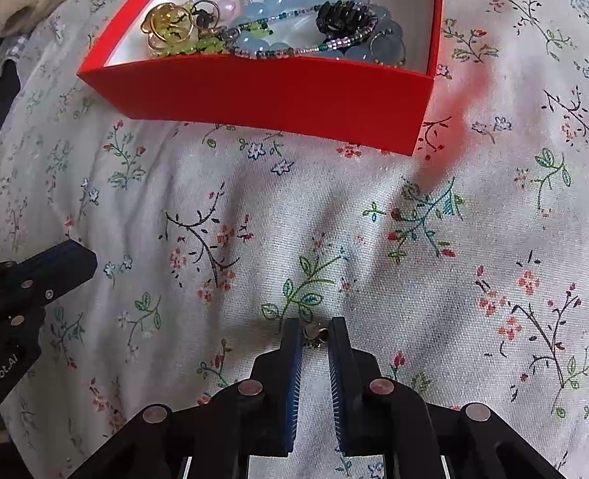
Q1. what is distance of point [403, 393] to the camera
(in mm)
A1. The depth is 71 mm.

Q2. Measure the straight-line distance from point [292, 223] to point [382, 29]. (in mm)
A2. It's about 94 mm.

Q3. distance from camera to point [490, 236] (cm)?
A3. Roughly 11.0 cm.

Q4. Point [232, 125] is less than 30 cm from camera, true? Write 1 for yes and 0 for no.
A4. 1

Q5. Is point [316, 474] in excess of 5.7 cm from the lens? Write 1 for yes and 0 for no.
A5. 1

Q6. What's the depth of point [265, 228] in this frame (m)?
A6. I'd estimate 0.137 m.

